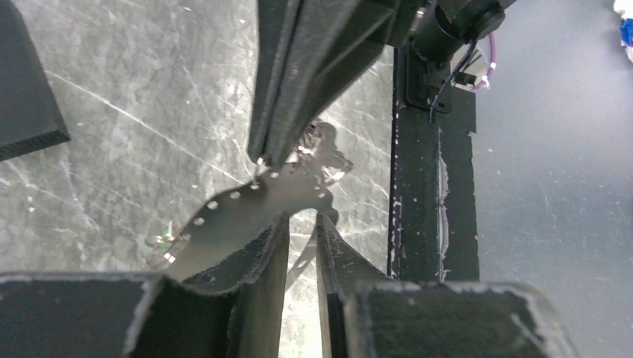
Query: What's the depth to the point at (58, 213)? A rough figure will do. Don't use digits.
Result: thirty centimetres
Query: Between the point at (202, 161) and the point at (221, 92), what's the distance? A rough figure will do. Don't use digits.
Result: nine centimetres
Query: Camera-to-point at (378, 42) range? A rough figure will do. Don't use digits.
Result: fourteen centimetres
